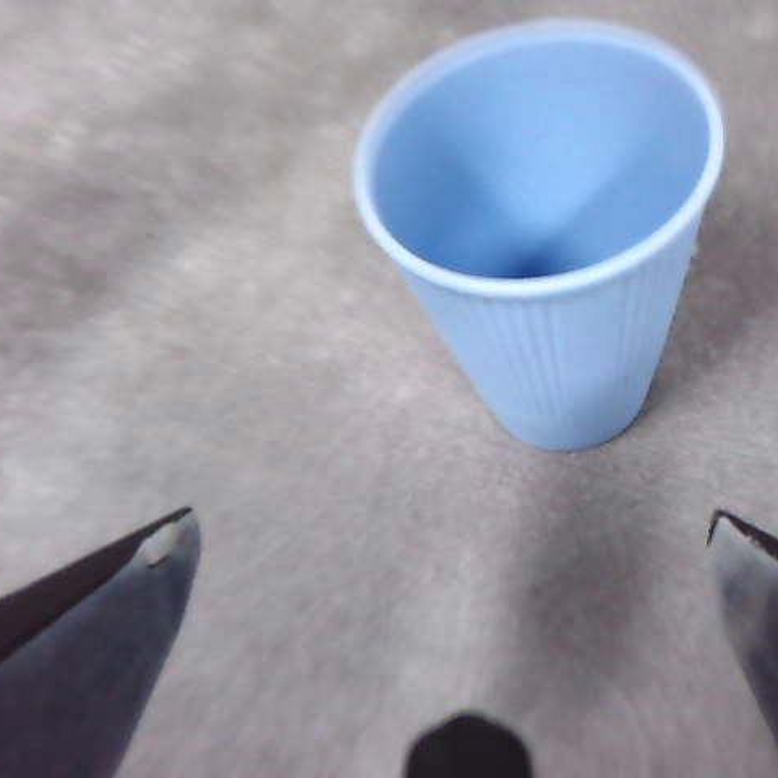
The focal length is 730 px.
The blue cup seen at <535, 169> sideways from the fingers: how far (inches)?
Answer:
0.9 in right
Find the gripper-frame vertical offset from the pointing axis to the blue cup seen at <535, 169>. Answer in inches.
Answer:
2.2 in up
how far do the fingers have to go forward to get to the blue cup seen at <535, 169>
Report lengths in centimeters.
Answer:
~10.2 cm
